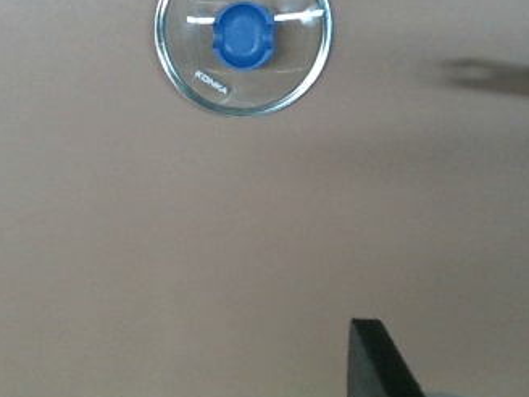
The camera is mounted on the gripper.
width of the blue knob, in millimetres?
~54 mm.
